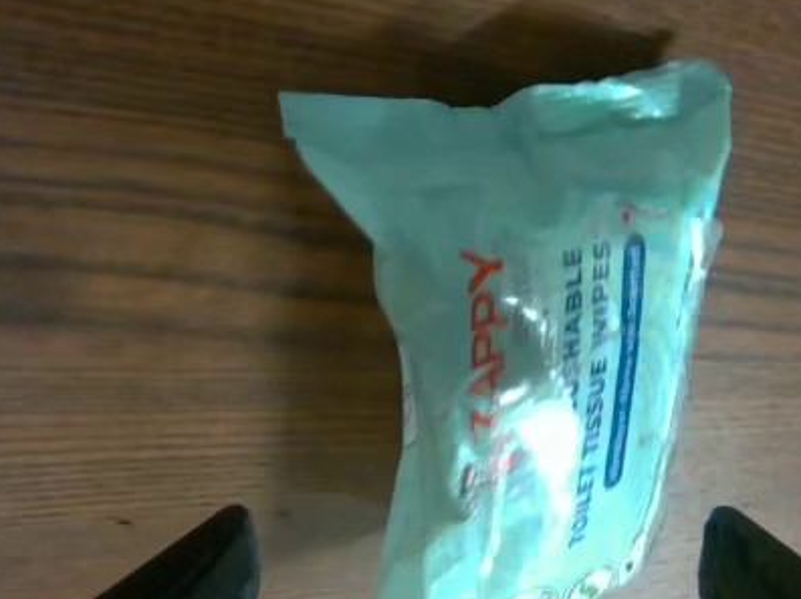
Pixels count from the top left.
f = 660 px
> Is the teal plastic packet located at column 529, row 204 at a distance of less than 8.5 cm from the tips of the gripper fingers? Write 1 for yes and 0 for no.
1
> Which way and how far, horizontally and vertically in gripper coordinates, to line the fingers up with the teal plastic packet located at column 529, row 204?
right by 0.9 cm and up by 4.3 cm
